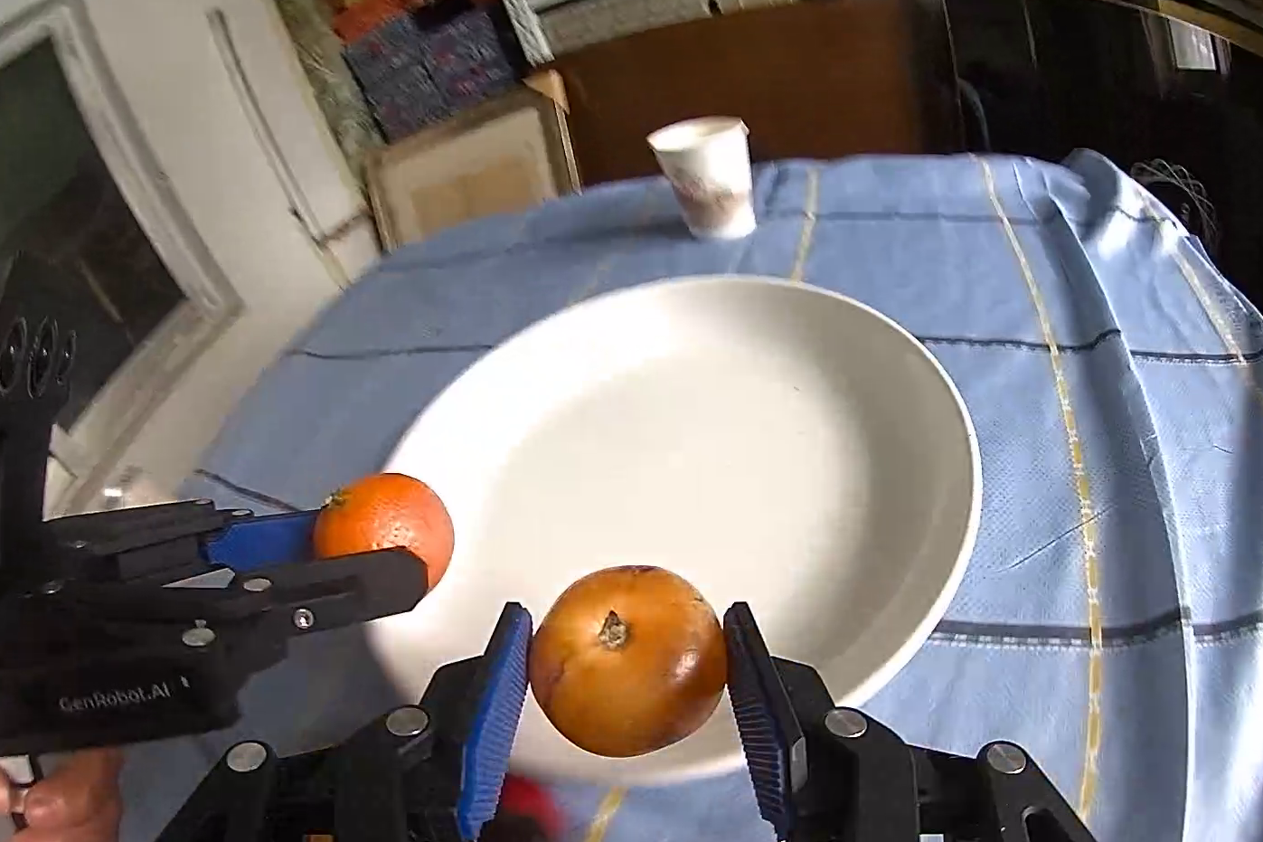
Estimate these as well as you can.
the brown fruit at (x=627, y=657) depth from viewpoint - 110 mm.
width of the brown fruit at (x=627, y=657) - 43 mm.
